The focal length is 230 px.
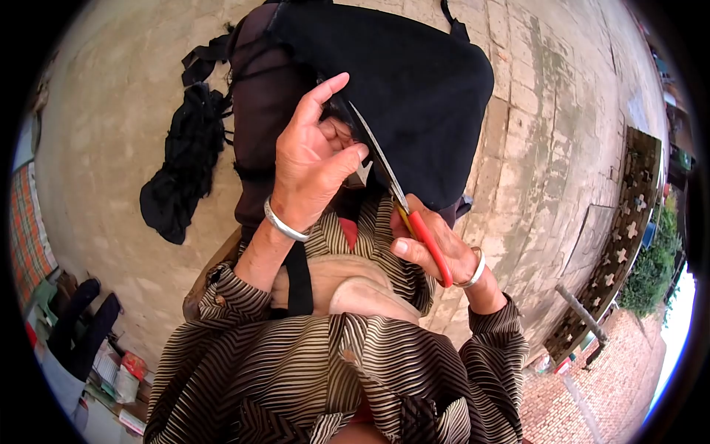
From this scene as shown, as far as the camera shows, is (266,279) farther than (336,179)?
Yes

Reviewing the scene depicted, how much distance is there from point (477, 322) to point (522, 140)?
86.2 cm

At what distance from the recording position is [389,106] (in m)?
0.201

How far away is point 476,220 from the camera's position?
0.875 meters

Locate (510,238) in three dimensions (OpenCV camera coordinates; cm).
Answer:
(78.3, 7.5, 96.2)

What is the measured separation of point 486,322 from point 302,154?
31.9 cm

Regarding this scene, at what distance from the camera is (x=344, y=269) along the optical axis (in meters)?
0.277

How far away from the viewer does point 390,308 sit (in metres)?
0.287

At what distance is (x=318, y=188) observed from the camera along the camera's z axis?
0.183 meters

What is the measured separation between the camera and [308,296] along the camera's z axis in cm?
26.4

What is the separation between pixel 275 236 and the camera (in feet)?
0.667

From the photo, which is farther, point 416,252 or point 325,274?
point 325,274

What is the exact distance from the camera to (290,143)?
0.566 ft

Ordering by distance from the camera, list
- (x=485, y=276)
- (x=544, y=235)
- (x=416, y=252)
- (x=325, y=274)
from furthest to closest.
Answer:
(x=544, y=235)
(x=325, y=274)
(x=485, y=276)
(x=416, y=252)

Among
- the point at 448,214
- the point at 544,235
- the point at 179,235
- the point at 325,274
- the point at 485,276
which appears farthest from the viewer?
the point at 544,235

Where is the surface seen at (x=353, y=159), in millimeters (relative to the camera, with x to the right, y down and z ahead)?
(-3, -57, 196)

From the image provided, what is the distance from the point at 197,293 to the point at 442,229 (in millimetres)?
317

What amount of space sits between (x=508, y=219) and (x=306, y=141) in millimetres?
1062

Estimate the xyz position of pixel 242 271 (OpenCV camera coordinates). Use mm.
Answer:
(-126, 54, 226)

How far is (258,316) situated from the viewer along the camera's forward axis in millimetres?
245

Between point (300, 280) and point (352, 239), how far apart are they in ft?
0.279

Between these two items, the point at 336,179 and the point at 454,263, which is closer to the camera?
the point at 336,179

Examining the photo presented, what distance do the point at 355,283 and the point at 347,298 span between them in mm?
22
